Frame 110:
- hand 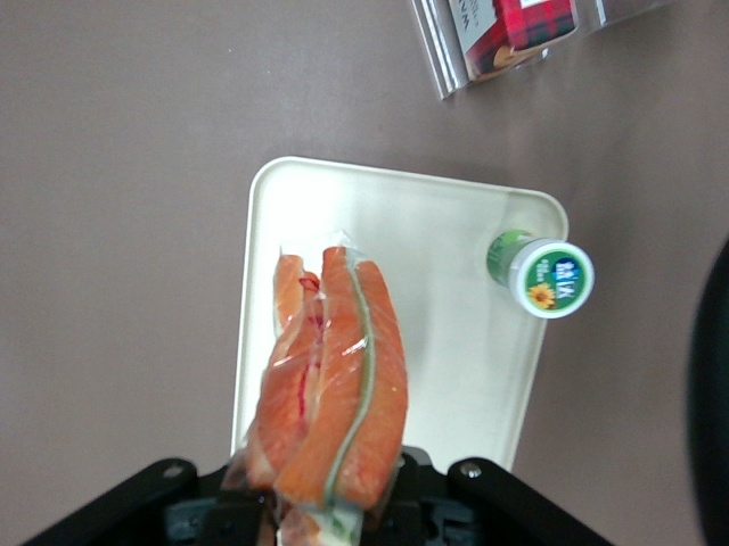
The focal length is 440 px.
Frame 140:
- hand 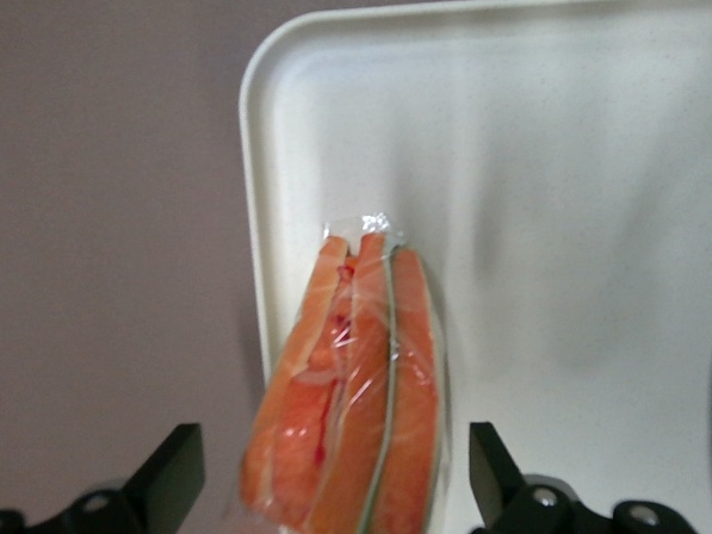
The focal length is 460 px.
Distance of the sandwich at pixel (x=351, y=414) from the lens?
12.6 centimetres
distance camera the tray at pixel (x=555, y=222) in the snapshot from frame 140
17.6 centimetres
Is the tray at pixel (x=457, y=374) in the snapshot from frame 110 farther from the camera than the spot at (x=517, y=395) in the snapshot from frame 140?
yes
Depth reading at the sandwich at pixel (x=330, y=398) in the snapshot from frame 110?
11.4 centimetres
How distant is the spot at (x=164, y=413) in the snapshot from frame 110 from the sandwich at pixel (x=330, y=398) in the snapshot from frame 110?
36.5 centimetres
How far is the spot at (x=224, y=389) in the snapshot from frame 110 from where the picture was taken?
40.8 centimetres
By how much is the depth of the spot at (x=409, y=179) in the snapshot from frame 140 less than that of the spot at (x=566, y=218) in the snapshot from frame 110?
19.2 centimetres
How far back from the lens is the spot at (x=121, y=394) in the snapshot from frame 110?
40.8 centimetres
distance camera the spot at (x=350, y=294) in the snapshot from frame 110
14.6 centimetres
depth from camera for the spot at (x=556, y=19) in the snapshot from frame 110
23.8 centimetres
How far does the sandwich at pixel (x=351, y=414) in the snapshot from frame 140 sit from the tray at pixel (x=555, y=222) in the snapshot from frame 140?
11.0 centimetres
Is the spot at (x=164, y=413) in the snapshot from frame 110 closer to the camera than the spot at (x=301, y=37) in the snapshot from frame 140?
no
